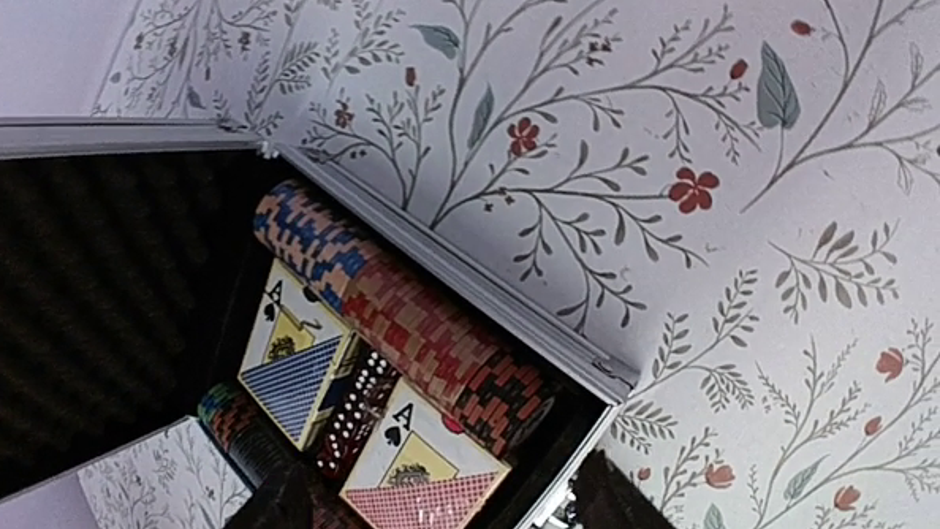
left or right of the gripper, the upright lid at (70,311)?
For the upright lid at (70,311), it's left.
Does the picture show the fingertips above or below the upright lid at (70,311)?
The fingertips appear below the upright lid at (70,311) in the picture.
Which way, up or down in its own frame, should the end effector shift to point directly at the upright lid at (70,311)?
Go down.
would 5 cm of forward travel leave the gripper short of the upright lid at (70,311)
Yep
